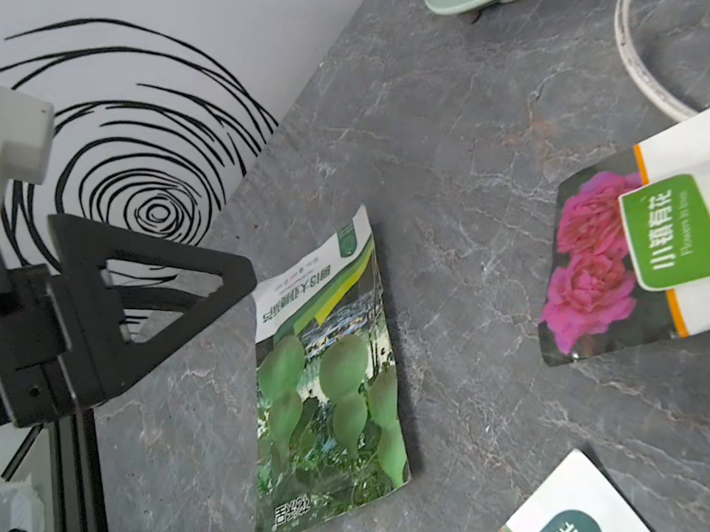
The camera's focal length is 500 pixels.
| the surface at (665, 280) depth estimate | 15.8 cm |
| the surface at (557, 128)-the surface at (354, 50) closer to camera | the surface at (557, 128) |
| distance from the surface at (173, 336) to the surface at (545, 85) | 22.7 cm |
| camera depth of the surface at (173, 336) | 22.8 cm |
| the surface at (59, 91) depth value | 49.3 cm |
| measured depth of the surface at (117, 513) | 42.5 cm |
